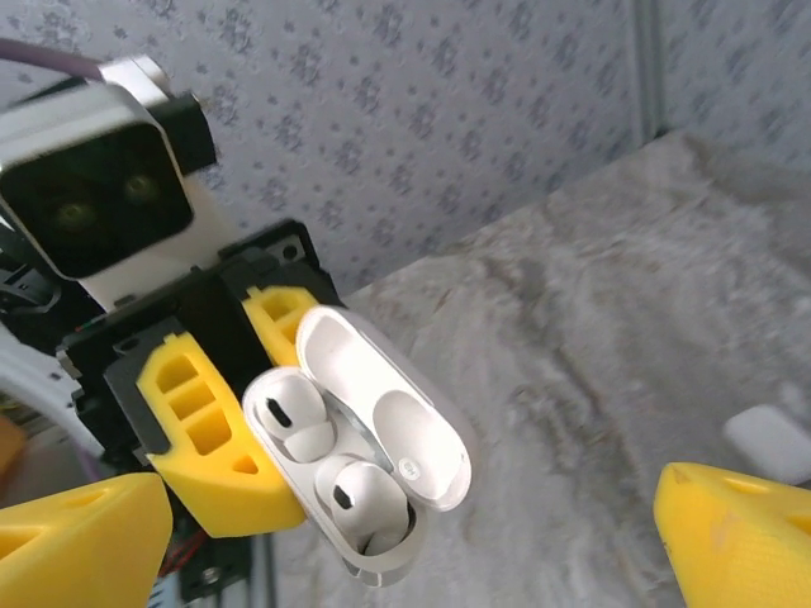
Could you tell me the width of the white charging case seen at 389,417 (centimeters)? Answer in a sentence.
The span of the white charging case seen at 389,417 from edge to edge is 5.2 centimetres.
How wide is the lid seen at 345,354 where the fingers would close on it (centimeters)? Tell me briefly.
In reality, the lid seen at 345,354 is 1.9 centimetres wide.
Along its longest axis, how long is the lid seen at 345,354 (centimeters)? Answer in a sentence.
In the real world, the longest dimension of the lid seen at 345,354 is about 5.8 centimetres.
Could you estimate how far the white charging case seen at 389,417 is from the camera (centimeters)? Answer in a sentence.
Measured from the camera, the white charging case seen at 389,417 is 11.5 centimetres away.
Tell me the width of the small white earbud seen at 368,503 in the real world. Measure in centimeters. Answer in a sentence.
The width across the small white earbud seen at 368,503 works out to 1.5 centimetres.
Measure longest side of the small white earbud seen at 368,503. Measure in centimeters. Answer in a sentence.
From one end to the other, the small white earbud seen at 368,503 is roughly 2.4 centimetres.
